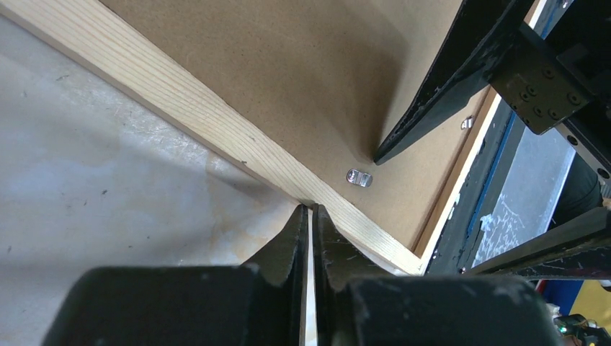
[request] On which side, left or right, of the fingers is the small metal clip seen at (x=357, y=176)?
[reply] Right, judging by the image.
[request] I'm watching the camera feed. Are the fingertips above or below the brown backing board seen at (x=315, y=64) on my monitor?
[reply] The fingertips appear below the brown backing board seen at (x=315, y=64) in the picture.
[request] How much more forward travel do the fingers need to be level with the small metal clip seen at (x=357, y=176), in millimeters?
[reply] Roughly 34 millimeters ahead of the tips.
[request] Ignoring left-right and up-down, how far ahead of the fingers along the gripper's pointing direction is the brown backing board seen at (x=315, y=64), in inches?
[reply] 2 inches forward.
